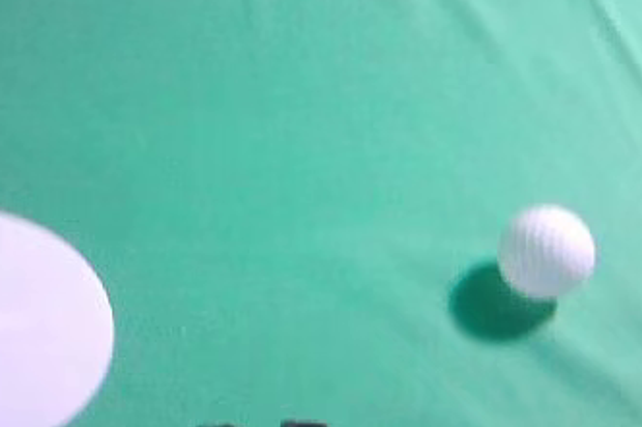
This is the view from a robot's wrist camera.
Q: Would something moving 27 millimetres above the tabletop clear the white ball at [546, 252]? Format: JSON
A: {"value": false}
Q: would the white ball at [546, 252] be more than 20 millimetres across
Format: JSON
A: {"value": true}
